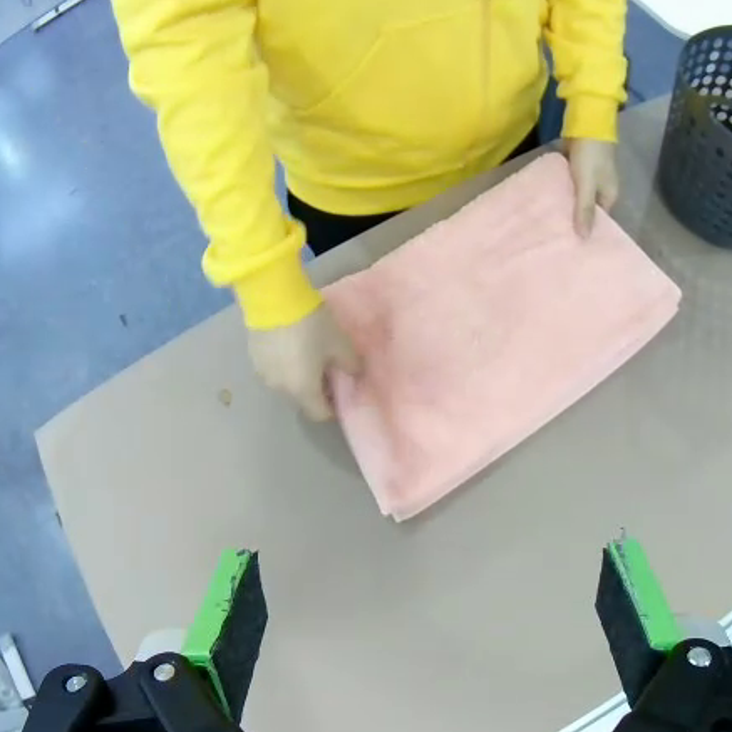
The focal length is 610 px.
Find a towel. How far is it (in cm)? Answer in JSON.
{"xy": [486, 324], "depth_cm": 65.2}
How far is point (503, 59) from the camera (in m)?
0.580
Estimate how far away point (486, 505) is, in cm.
62.5
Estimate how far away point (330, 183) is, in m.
0.718
